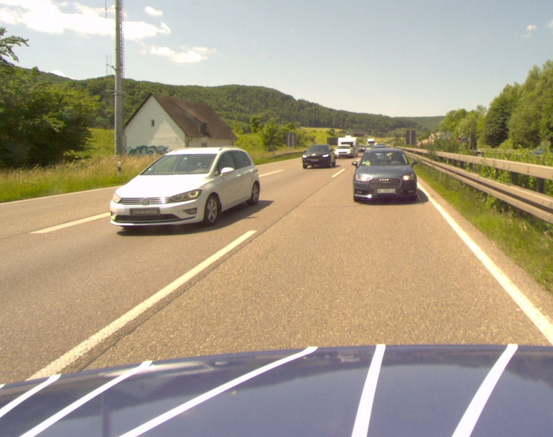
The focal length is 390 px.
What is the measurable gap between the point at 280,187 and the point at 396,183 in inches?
293

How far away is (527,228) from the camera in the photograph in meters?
5.60

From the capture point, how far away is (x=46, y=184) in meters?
18.5

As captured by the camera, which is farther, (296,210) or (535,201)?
(296,210)

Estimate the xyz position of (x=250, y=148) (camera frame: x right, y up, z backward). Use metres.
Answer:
(-3.25, 10.56, -60.65)

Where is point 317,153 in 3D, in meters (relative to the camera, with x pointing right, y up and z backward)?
(2.92, 4.37, -26.11)

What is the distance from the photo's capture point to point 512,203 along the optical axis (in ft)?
19.0

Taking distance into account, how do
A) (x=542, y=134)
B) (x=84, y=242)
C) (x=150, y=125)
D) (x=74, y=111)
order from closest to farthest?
1. (x=84, y=242)
2. (x=74, y=111)
3. (x=150, y=125)
4. (x=542, y=134)

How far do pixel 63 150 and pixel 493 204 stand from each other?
28.4 meters

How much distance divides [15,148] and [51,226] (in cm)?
1781

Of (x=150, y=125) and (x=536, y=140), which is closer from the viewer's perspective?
(x=150, y=125)

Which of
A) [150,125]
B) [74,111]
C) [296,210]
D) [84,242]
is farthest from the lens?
[150,125]

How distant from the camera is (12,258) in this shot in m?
7.72

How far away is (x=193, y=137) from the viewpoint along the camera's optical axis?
40693 millimetres

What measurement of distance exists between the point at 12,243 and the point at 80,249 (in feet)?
5.81

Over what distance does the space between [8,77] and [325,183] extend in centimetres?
1971

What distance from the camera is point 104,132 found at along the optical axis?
50.6 metres

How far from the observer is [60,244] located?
27.8ft

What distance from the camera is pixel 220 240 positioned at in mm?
7712

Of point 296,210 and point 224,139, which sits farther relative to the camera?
point 224,139

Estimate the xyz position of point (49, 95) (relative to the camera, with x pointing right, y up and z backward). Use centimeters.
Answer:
(-1343, 792, -2795)

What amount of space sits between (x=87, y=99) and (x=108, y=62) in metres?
3.23

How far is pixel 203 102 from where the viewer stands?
48.7 metres
